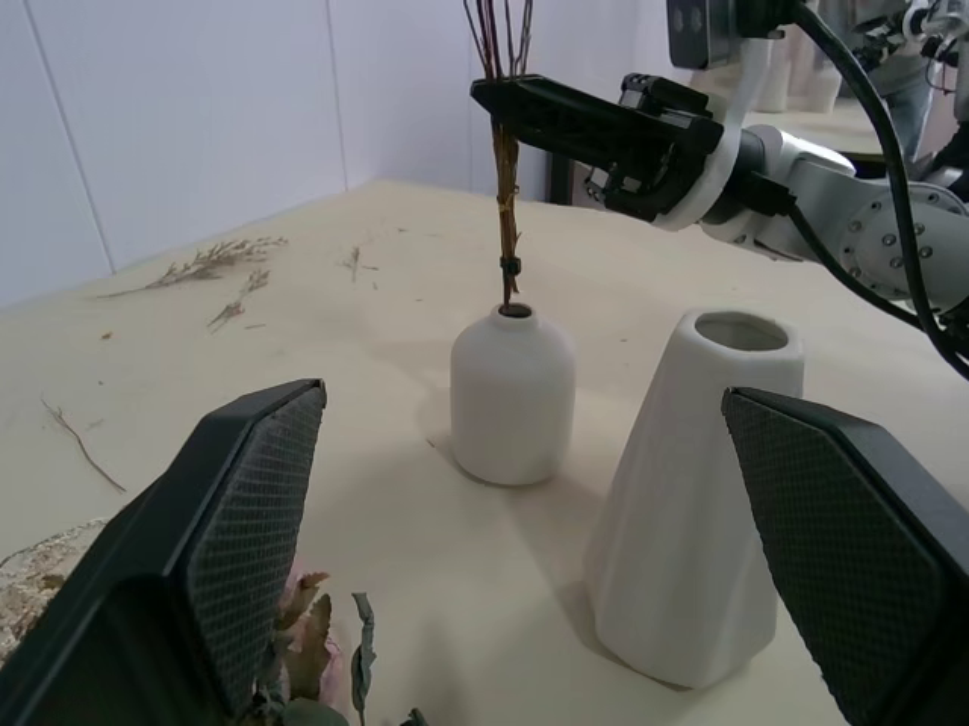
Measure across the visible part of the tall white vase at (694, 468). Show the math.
Real size: about 14.5 cm
Opposite edges: (670, 682), (712, 310)
Apparent size = sqrt((712 - 670)^2 + (682 - 310)^2) = 374 px
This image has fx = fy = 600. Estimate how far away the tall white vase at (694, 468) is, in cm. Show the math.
Distance = focal length * real size / apparent size = 600 * 14.5 / 374 = 23.3 cm
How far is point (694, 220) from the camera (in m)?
0.277
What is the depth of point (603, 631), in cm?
24.7
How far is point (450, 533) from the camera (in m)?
0.308
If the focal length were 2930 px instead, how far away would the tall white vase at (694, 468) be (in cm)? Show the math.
Distance = focal length * real size / apparent size = 2930 * 14.5 / 374 = 113.6 cm
